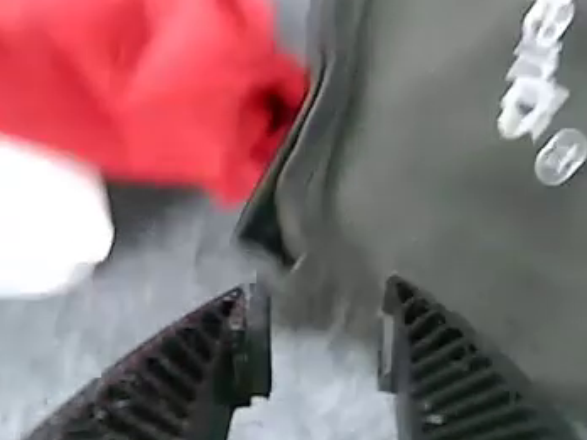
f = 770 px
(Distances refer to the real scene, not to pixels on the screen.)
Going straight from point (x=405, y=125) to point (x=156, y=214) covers 3 in.
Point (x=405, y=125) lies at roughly 10 in from the camera.
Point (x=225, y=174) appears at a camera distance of 9 in.
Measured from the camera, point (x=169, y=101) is 7 in away.
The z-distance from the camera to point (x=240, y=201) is 10 in.
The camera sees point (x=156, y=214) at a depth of 10 in.
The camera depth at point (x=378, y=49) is 10 in.
